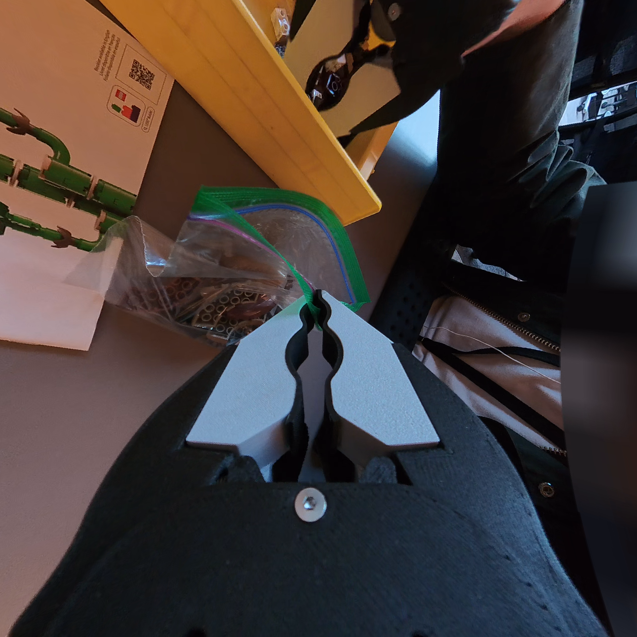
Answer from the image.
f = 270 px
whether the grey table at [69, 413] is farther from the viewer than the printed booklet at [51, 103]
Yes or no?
yes
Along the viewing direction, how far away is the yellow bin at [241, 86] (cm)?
Maybe 15.1 centimeters.
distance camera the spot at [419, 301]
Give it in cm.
Close to 37.7 centimeters.
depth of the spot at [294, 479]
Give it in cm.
Approximately 30.6 centimeters.
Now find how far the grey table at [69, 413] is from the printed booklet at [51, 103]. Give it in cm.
My estimate is 18.5 centimeters.
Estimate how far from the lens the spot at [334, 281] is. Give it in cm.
It's 15.2 centimeters away.
